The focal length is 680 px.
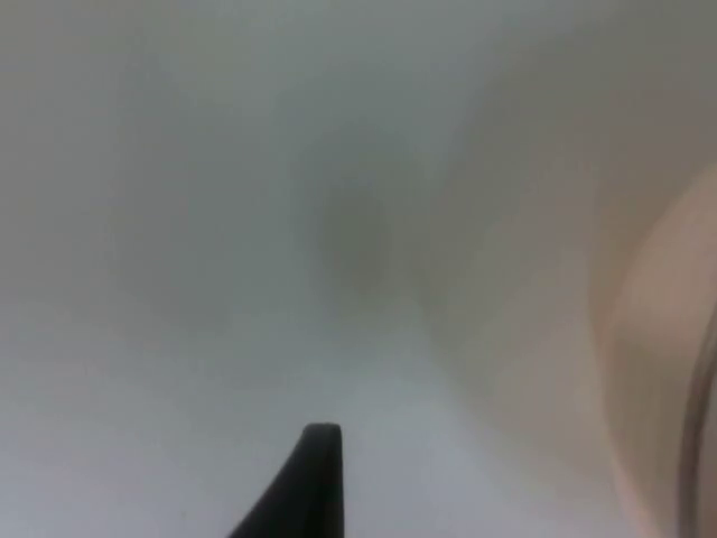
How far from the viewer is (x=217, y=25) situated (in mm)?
154

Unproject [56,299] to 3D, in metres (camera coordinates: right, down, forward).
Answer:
(-0.069, 0.004, 0.157)

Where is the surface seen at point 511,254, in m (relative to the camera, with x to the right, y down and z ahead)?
(0.038, -0.007, 0.175)

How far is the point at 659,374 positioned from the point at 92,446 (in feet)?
0.48

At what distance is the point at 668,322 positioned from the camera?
18.5 centimetres

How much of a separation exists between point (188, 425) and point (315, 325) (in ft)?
0.13

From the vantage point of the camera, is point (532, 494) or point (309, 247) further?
point (532, 494)

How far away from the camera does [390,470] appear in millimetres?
178

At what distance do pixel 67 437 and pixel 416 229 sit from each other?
0.10 m

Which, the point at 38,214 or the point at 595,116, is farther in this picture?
the point at 595,116

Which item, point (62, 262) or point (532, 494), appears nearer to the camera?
point (62, 262)

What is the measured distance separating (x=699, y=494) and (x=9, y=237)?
0.630 ft

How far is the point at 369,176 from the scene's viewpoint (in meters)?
0.17

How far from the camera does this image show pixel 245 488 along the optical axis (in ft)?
0.56

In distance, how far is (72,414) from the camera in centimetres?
16.1

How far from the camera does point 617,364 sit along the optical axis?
184 millimetres

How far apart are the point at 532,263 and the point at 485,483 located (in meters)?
0.06

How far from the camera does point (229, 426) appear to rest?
0.17 m

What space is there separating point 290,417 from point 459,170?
0.243 ft

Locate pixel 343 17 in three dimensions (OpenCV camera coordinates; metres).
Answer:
(-0.004, -0.061, 0.159)

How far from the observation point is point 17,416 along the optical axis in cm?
15.9
